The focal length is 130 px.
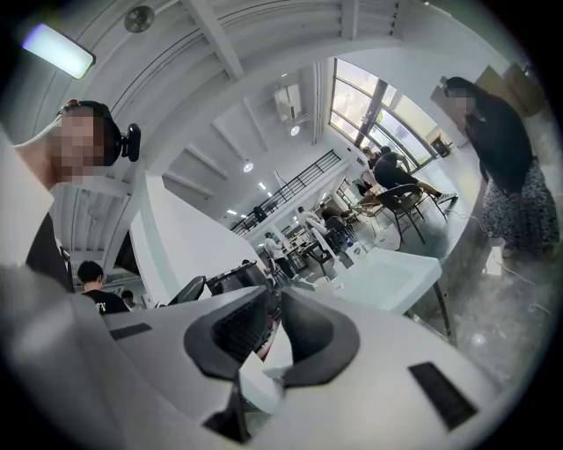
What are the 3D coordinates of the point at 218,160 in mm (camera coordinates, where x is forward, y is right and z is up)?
(5472, -2585, 2941)

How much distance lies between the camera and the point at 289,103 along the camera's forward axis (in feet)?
12.121

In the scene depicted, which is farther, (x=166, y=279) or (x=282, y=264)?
(x=282, y=264)

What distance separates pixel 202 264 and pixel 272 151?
6.754 metres

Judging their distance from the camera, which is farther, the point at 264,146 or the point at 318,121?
the point at 264,146

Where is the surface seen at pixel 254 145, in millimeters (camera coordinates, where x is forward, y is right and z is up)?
(5781, -983, 3795)

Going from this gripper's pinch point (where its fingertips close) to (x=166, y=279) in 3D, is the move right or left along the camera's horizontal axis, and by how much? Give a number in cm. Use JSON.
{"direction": "left", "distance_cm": 78.7}

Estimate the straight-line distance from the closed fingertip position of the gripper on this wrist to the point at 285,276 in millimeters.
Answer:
4475

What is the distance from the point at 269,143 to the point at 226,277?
6.707 metres

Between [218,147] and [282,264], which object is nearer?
[282,264]

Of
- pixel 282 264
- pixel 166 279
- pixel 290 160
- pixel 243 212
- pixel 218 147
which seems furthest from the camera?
pixel 243 212

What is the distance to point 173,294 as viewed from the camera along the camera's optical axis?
0.746 m

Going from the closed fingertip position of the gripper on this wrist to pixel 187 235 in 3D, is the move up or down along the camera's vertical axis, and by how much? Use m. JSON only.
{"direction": "down", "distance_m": 0.150}

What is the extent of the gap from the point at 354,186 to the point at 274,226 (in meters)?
4.542

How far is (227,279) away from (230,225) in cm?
694.7

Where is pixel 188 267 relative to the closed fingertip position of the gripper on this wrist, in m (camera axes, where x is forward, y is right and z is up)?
(0.802, -0.669, -0.284)

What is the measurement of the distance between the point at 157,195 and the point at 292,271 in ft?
13.166

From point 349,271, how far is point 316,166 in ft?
21.996

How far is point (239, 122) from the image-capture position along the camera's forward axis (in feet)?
14.203

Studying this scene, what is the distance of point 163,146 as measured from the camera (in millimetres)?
990

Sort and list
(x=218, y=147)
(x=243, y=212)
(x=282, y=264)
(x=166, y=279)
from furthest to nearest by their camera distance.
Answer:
(x=243, y=212), (x=218, y=147), (x=282, y=264), (x=166, y=279)

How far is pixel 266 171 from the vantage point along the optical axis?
7087 millimetres

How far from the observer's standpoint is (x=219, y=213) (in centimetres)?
745.4

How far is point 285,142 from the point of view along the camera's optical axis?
6.700 meters

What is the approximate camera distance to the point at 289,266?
4179 millimetres

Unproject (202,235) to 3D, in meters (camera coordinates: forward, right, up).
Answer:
(2.730, -1.602, -0.252)

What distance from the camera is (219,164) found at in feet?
18.715
